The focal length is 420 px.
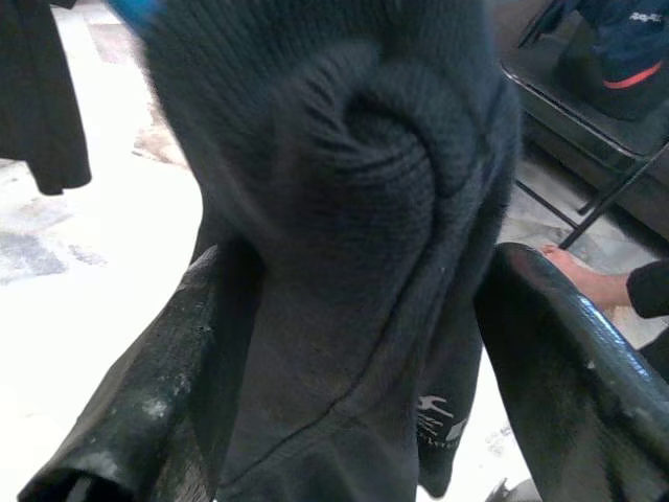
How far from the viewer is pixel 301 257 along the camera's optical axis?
0.236ft

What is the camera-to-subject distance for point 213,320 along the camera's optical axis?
65mm

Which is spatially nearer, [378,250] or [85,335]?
[378,250]

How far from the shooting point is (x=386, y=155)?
2.25 inches

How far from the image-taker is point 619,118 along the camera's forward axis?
0.873 m

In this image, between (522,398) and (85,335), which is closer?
(522,398)

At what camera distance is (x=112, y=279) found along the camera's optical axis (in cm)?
82.1

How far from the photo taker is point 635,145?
83.2cm

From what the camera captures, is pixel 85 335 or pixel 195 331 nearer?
pixel 195 331

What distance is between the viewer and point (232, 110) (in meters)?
0.061

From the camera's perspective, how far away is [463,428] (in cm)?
13.1

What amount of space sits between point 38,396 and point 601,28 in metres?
1.225

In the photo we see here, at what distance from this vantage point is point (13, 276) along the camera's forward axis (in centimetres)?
78.2

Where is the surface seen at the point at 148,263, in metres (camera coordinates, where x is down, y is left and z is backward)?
(0.022, 0.383, -0.858)

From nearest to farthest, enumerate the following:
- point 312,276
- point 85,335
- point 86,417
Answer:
point 86,417 → point 312,276 → point 85,335

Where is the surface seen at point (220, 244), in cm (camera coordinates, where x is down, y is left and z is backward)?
(-0.2, 2.3, -8.4)

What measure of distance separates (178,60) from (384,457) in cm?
10.1

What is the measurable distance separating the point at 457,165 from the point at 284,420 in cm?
8.4

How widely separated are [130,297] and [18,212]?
31.3 centimetres

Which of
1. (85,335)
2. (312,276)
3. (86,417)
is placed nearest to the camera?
(86,417)

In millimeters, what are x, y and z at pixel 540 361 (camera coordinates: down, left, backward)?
(18, -34, -69)

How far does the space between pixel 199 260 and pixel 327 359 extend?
0.105ft
